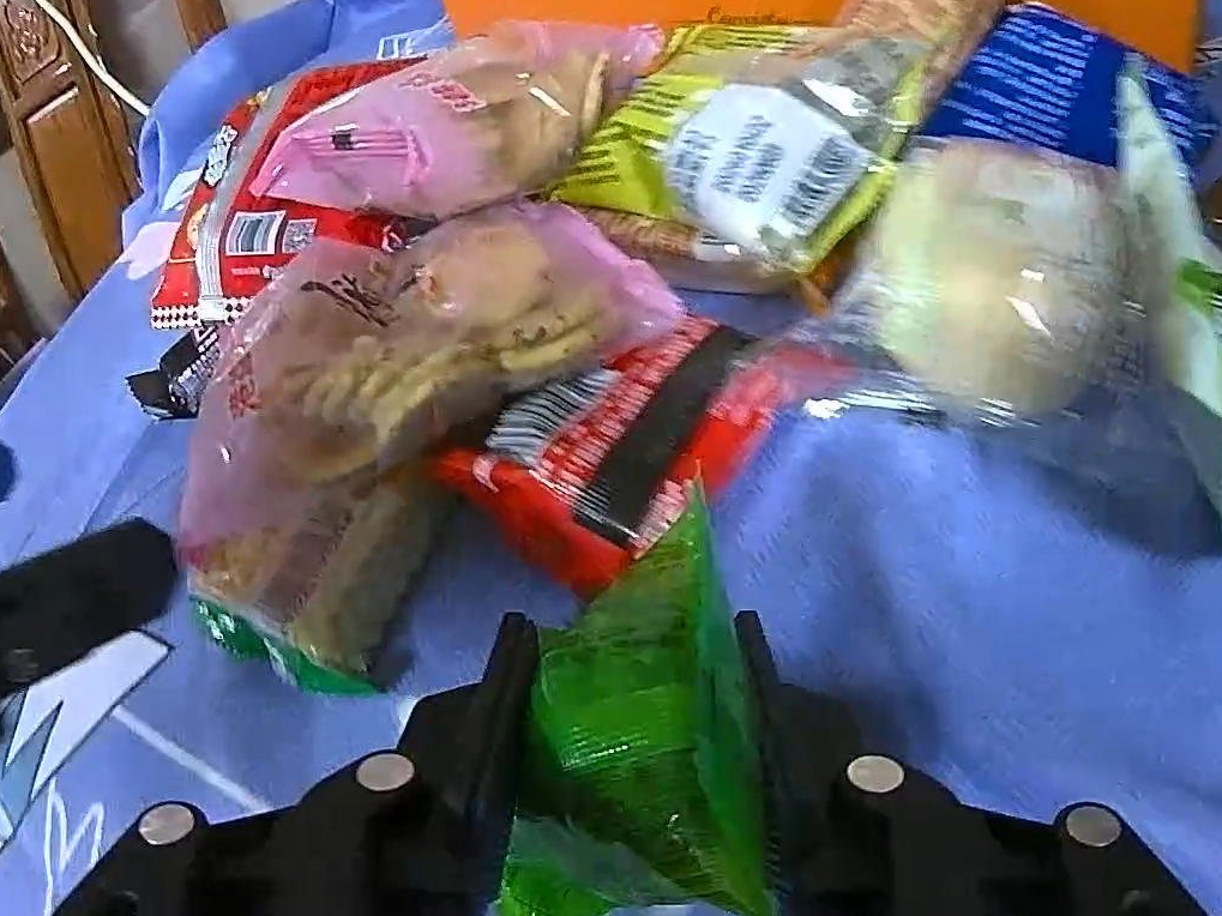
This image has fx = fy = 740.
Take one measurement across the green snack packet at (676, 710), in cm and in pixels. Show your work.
True span ≈ 3.2 cm
Endpoints: (525, 719), (763, 706)
Apparent span = √((763 - 525)² + (719 - 706)²) = 238 px
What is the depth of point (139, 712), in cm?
14.6
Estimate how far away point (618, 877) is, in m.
0.086
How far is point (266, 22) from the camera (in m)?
0.462
